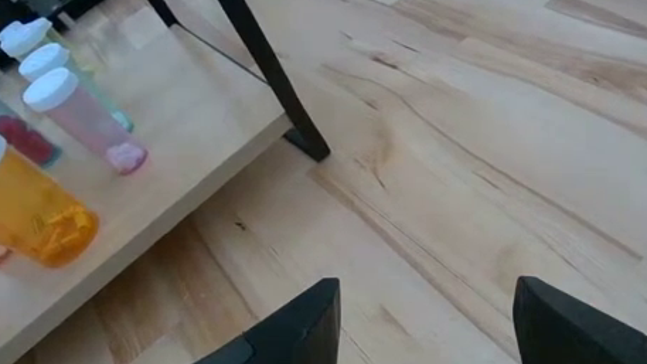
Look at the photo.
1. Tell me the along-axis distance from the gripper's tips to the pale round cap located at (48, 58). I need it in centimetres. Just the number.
17.8
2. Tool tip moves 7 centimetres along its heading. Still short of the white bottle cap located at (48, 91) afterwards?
Yes
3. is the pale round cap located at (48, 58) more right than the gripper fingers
No
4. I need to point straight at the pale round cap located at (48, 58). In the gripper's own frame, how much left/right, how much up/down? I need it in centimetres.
20.0 left, 4.9 up
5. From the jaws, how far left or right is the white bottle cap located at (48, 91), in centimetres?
18.2 left
